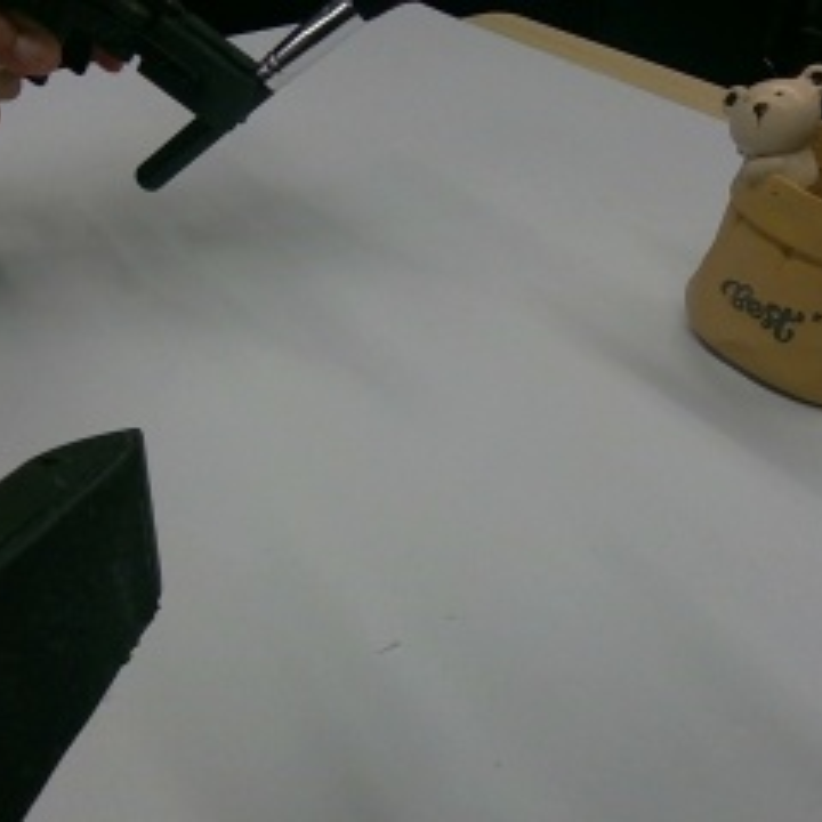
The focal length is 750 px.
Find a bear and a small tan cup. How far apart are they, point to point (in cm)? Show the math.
Bear: at (772, 111), depth: about 23.2 cm
Small tan cup: at (816, 282), depth: about 24.3 cm
Offset across the image: about 5.5 cm
Depth offset = 24.3 - 23.2 = 1.1 cm
Total distance = sqrt(offset across the image^2 + depth offset^2) = sqrt(5.5^2 + 1.1^2) = 5.6 cm
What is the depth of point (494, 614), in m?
0.207
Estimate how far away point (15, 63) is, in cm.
27.2
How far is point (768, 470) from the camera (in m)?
0.248
